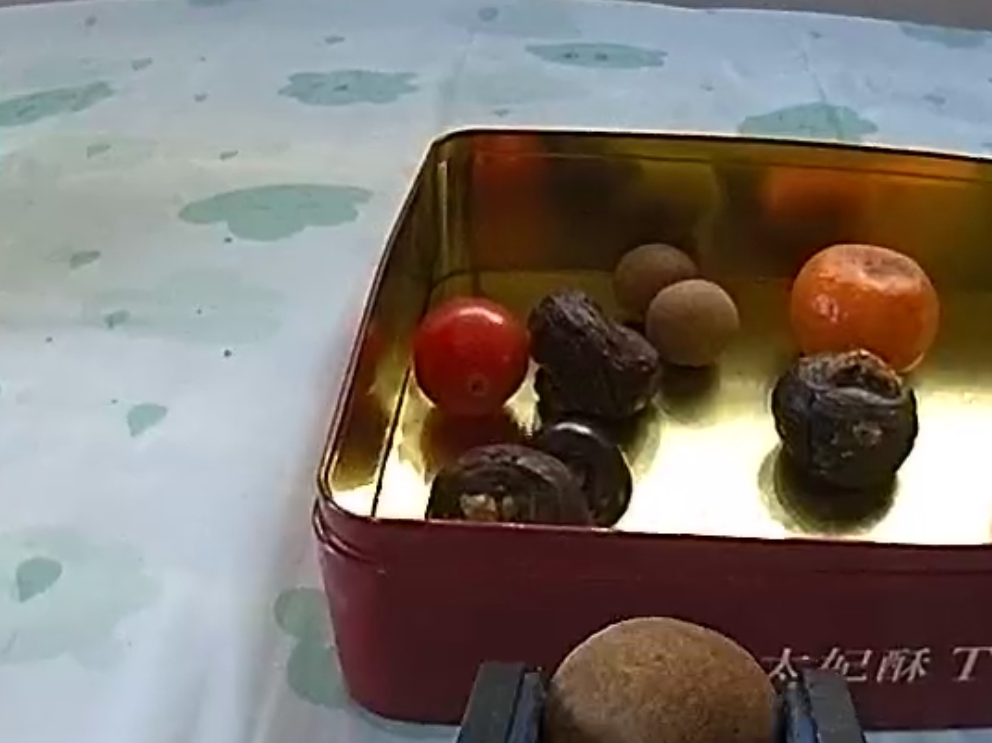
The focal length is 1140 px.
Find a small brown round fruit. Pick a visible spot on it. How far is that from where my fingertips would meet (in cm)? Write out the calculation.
Where the fingertips would meet: at (656, 700), depth ≈ 13.1 cm
Small brown round fruit: at (655, 706), depth ≈ 11.2 cm
Ahead = object depth - fingertip depth = 11.2 - 13.1 = -1.9 cm
Right of the fingertips ≈ 0.0 cm
Down from the fingertips ≈ -0.4 cm
Distance = √(ahead² + right² + down²) = √((-1.9)² + 0.0² + (-0.4)²) = 1.9 cm
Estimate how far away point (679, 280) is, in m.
0.325
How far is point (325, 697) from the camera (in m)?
0.219
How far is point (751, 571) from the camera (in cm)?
19.4
